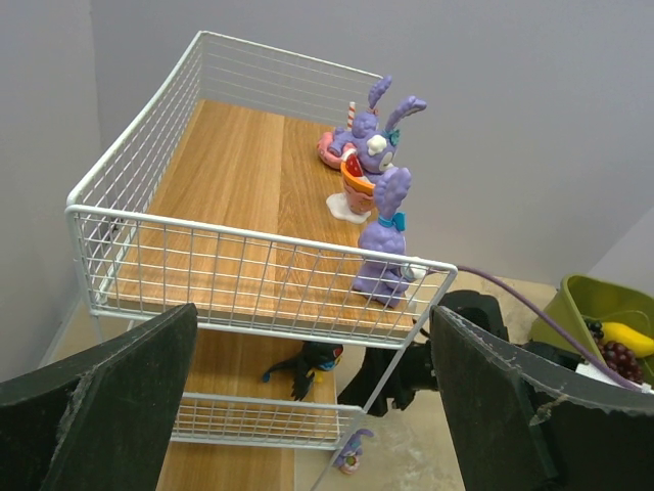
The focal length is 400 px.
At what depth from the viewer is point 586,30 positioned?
0.653 meters

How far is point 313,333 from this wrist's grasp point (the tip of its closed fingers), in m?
0.117

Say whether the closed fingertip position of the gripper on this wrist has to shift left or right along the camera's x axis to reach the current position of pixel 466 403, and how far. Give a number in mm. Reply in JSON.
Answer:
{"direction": "right", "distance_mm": 45}

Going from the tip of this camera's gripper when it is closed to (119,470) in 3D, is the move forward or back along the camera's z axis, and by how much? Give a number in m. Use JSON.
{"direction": "back", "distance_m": 0.055}

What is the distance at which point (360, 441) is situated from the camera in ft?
2.008

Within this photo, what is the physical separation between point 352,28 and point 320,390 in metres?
0.546

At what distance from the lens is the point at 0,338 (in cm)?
50.5

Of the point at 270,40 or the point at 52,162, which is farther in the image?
the point at 270,40

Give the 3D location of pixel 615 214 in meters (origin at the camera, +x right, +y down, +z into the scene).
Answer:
(0.669, -0.082, 0.934)

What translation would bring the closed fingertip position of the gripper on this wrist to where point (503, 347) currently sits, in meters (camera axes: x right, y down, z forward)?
(0.051, 0.000, -0.049)

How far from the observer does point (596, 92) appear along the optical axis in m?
0.727

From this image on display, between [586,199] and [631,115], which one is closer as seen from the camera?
[631,115]

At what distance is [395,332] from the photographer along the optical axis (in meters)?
0.264

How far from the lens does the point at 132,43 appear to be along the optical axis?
62.6cm

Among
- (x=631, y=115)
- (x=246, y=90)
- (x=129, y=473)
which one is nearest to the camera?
(x=129, y=473)

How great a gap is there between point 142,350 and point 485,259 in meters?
1.007

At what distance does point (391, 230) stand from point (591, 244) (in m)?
0.972

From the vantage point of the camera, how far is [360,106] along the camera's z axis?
724mm

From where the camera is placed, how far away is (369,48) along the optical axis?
653 mm

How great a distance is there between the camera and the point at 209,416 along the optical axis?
33.3 cm

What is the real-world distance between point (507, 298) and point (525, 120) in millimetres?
448

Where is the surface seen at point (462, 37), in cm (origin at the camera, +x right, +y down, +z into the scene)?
(21.1, -34.7, 64.8)

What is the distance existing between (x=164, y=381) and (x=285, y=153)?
303 mm

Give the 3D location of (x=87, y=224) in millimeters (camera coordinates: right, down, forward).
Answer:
(-127, -13, 204)

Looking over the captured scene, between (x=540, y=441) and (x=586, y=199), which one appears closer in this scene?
(x=540, y=441)

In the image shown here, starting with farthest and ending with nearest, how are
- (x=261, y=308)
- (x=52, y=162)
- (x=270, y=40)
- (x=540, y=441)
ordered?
(x=270, y=40), (x=52, y=162), (x=261, y=308), (x=540, y=441)

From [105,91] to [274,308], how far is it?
0.631 m
